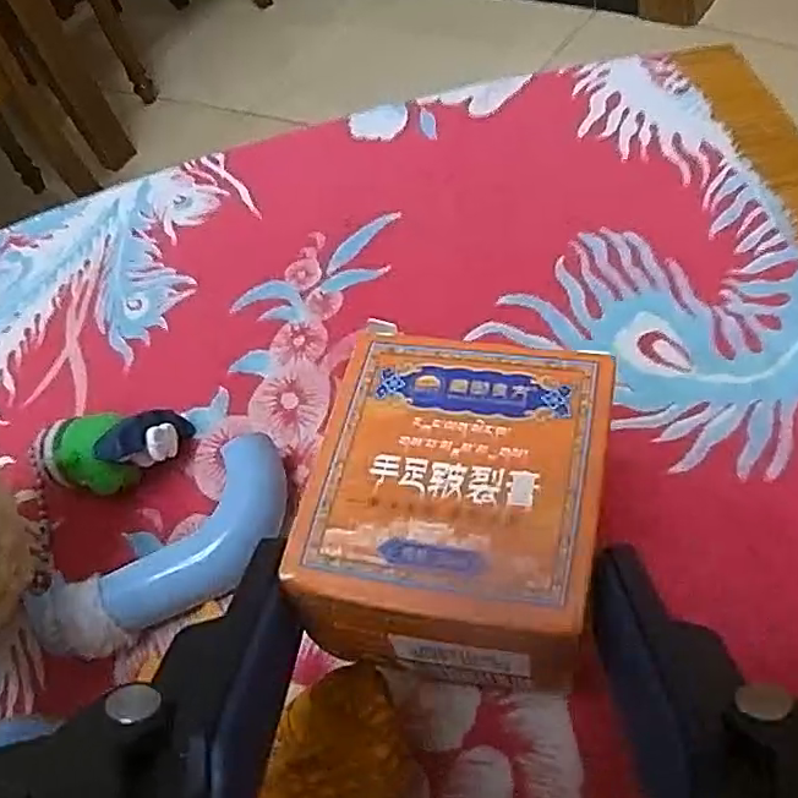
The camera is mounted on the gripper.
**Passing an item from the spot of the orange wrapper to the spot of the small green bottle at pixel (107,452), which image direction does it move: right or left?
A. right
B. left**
B. left

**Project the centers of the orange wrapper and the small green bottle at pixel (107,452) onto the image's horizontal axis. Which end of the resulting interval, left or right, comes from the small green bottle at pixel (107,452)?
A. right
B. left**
B. left

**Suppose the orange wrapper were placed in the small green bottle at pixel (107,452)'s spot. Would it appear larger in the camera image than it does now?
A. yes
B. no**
B. no

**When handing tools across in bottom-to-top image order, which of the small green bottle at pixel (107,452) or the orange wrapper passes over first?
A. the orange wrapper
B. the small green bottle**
A. the orange wrapper

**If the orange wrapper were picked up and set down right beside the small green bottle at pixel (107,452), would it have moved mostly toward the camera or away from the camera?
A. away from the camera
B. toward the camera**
A. away from the camera

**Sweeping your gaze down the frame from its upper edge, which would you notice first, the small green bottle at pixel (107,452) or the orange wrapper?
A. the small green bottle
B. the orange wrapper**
A. the small green bottle

